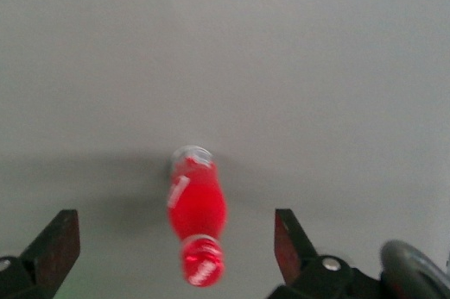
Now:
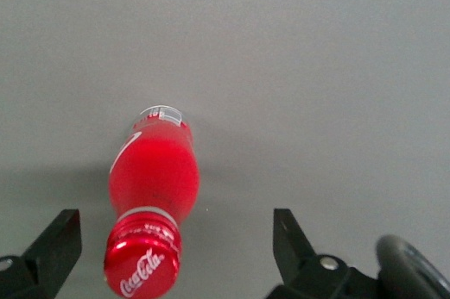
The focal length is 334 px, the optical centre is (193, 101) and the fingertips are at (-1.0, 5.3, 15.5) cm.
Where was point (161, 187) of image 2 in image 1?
[204, 220]
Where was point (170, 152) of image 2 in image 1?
[208, 195]
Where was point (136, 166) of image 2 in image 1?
[187, 206]
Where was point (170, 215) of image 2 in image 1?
[214, 238]
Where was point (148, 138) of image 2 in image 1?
[194, 184]
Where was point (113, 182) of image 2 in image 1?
[175, 216]
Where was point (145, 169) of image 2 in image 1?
[193, 208]
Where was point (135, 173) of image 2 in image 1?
[187, 210]
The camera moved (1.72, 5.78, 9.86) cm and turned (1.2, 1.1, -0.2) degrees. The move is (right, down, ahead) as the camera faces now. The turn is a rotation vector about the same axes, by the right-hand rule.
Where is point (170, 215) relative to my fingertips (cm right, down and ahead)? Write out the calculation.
Same point in image 1: (214, 238)
Lens distortion: small
Corrected for the turn = (214, 238) rotated by (-1.2, -1.1, 0.2) degrees = (207, 246)
Parallax in x = 207 - 170 = 37 px
Pixels from centre = 207 - 193 = 14 px
Depth = (focal length * move right - pixels from centre * move ahead) / parallax = (334 * 1.72 - 14 * 9.86) / 37 = (574.48 - 138.04) / 37 = 436.44 / 37 = 11.8 cm
Right of the camera = (x - centre x) * depth / focal length = (170 - 193) * 11.8 / 334 = -0.8 cm
Down from the camera = (y - centre y) * depth / focal length = (215 - 101) * 11.8 / 334 = 4.0 cm
Offset = (right, down, depth) - fingertips = (-0.8, 4.0, 11.8) - (-1.0, 5.3, 15.5) = (0.2, -1.3, -3.7) cm
Would the fingertips close on that exact spot? maybe
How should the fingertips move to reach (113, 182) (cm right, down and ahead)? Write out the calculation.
Same point in image 1: (175, 216)
Lens distortion: small
Corrected for the turn = (175, 216) rotated by (-1.2, -1.1, 0.2) degrees = (168, 224)
Parallax in x = 168 - 113 = 55 px
Pixels from centre = 168 - 193 = -25 px
Depth = (focal length * move right - pixels from centre * move ahead) / parallax = (334 * 1.72 - (-25) * 9.86) / 55 = (574.48 - (-246.5)) / 55 = 820.98 / 55 = 14.9 cm
Right of the camera = (x - centre x) * depth / focal length = (113 - 193) * 14.9 / 334 = -3.6 cm
Down from the camera = (y - centre y) * depth / focal length = (182 - 101) * 14.9 / 334 = 3.6 cm
Offset = (right, down, depth) - fingertips = (-3.6, 3.6, 14.9) - (-1.0, 5.3, 15.5) = (-2.6, -1.7, -0.6) cm
Would the fingertips close on that exact spot? no
